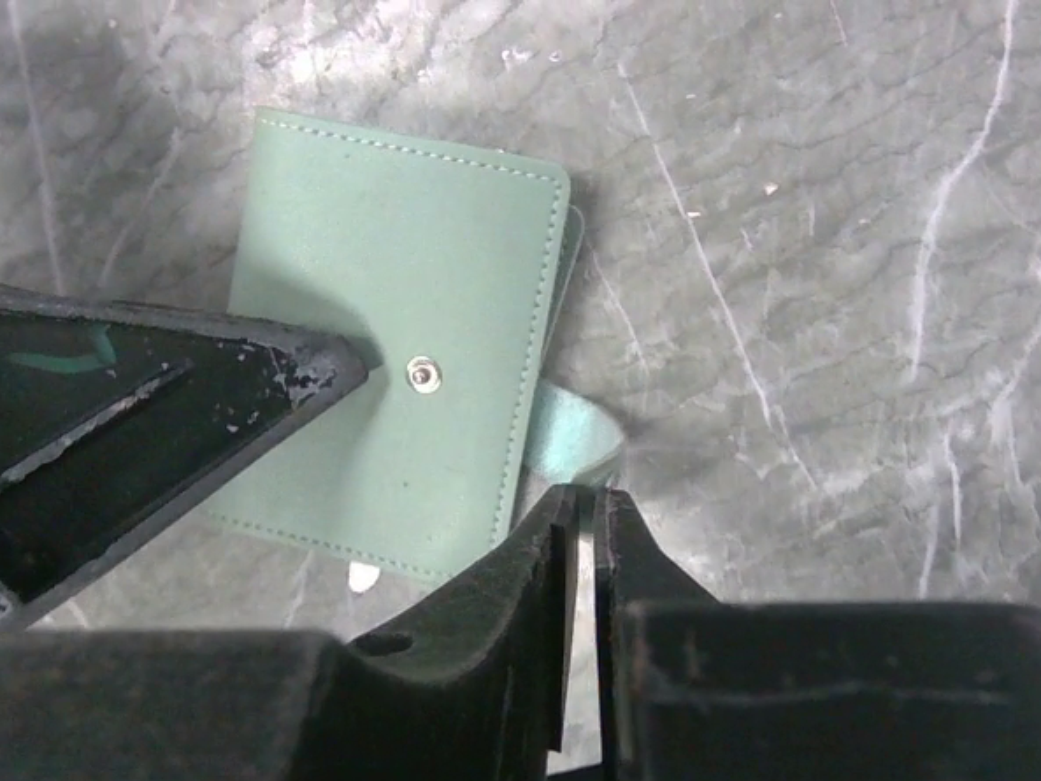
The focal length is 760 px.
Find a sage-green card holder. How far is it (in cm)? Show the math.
Location: (399, 246)
Edge pixels: (344, 556), (419, 140)
Span in pixels = sqrt((419 - 344)^2 + (556 - 140)^2) = 423 px
True span ≈ 11.0 cm
Distance from the camera = focal length * true span / span in pixels = 760 * 11.0 / 423 = 19.8 cm
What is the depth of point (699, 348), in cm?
18.2
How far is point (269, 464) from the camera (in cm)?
20.2
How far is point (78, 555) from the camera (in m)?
0.148
